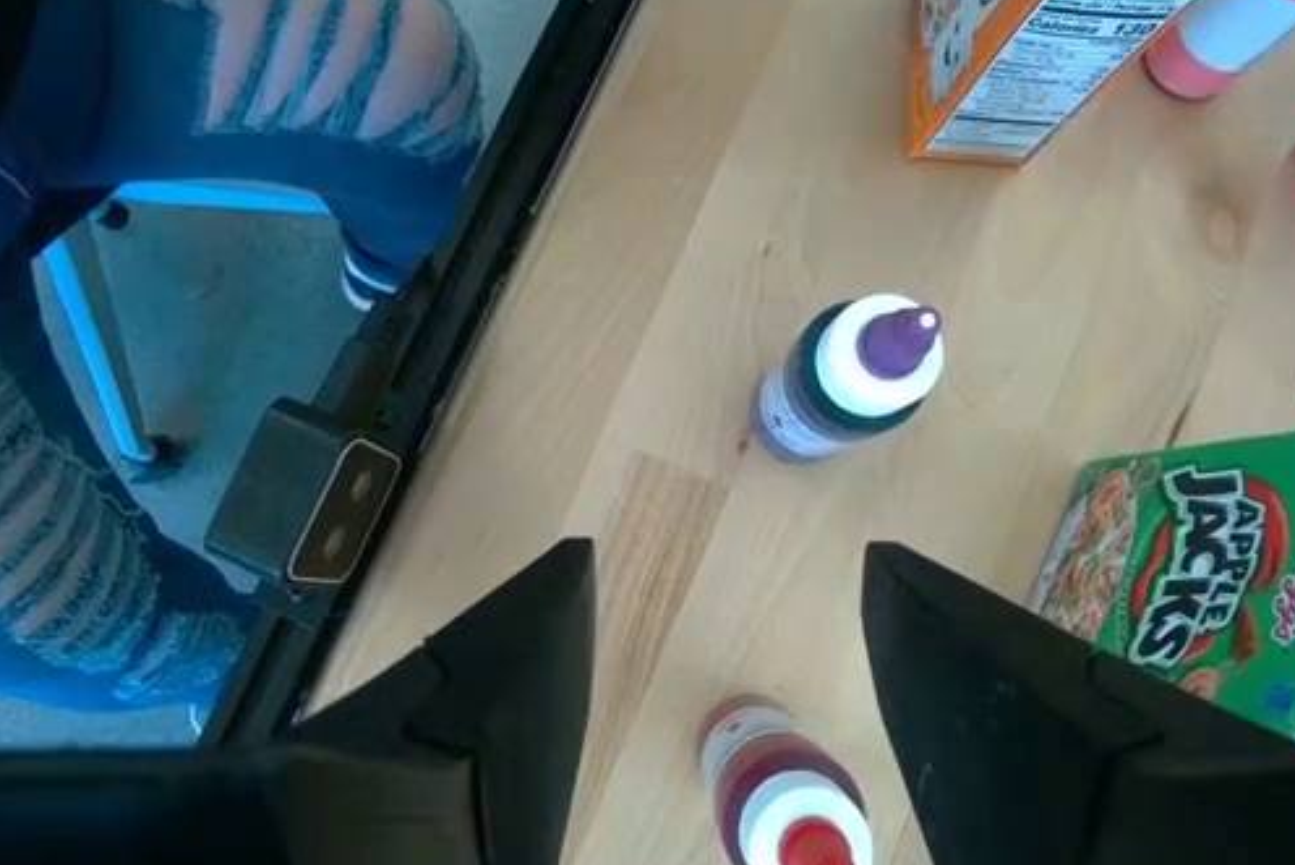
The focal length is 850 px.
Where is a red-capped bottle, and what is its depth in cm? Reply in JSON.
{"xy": [795, 827], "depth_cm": 17.9}
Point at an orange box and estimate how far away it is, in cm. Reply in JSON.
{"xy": [1024, 32], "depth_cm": 22.6}
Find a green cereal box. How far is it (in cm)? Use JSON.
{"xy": [1275, 560], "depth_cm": 19.2}
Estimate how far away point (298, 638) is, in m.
0.269
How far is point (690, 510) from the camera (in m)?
0.285
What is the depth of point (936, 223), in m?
0.303
